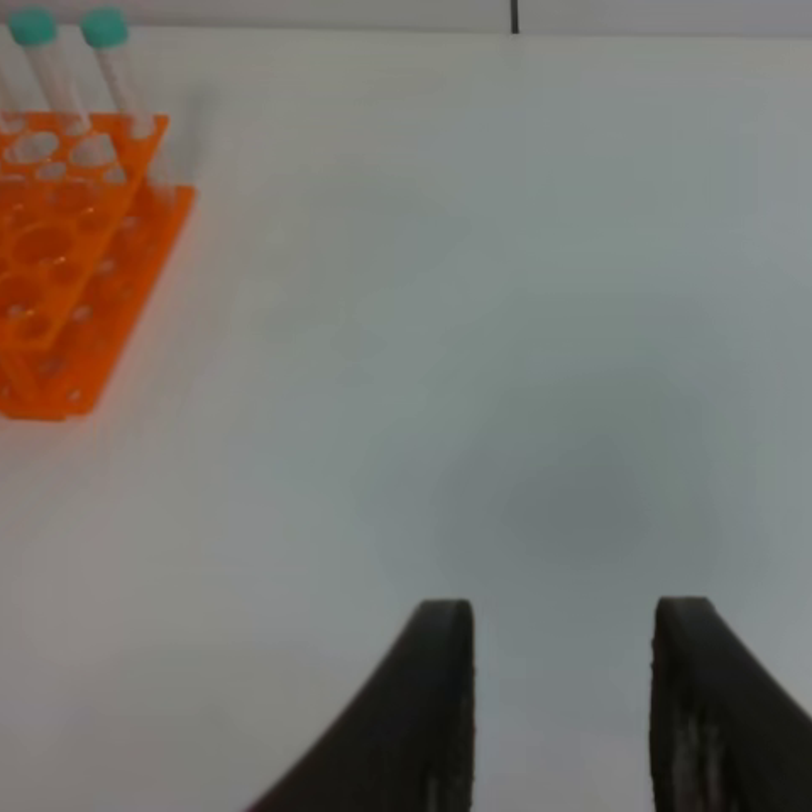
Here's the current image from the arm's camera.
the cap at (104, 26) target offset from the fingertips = Left 19cm, up 6cm, forward 38cm.
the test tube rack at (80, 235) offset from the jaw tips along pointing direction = 35cm.
